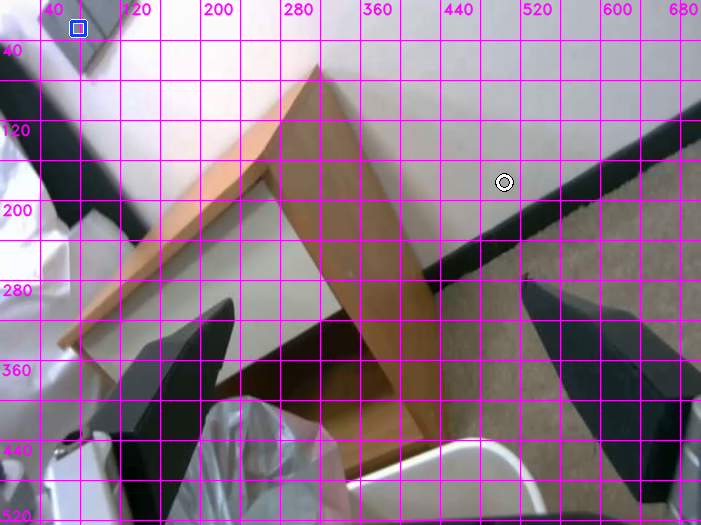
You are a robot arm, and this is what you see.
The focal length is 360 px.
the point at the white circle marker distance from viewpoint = 68.5 cm
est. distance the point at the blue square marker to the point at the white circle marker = 80.4 cm
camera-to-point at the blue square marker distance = 62.3 cm
